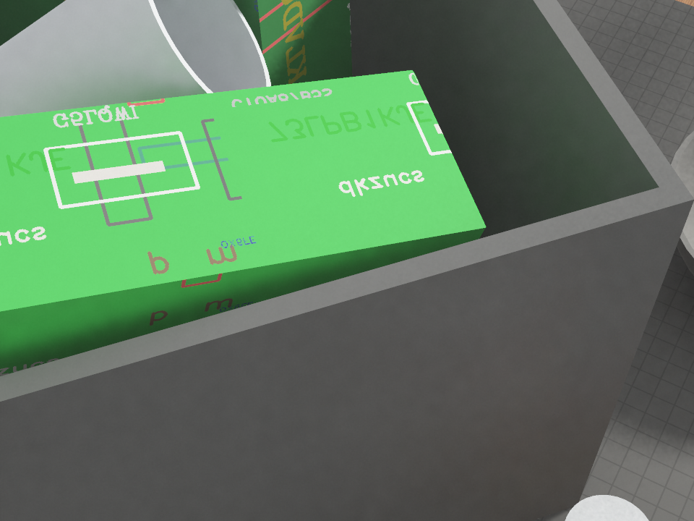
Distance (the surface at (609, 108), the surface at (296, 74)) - 137 mm
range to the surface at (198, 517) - 416 mm
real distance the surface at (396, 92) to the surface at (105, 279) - 121 mm
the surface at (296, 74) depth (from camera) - 469 mm
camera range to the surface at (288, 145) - 367 mm
